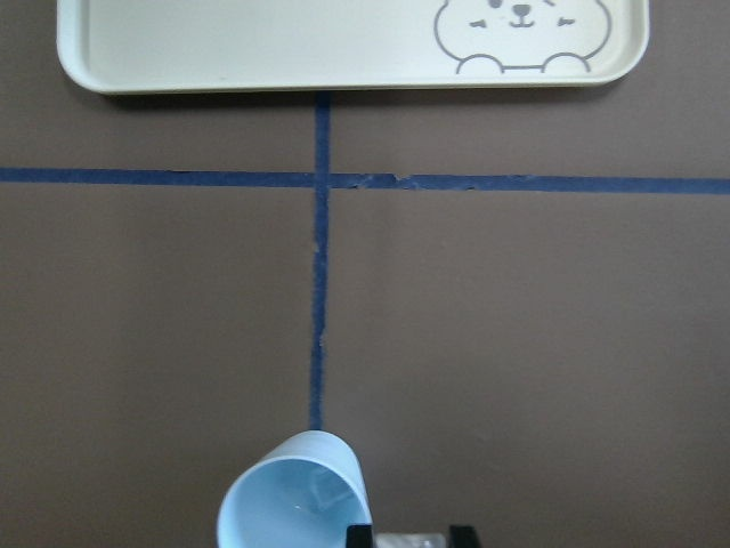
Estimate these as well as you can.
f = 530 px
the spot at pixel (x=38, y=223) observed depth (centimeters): 35.7
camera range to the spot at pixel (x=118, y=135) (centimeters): 35.5
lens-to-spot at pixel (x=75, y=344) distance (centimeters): 35.4
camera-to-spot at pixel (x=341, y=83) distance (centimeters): 33.9
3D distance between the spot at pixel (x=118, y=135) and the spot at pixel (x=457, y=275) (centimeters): 24.6
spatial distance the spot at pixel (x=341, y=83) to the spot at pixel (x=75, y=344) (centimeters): 24.7
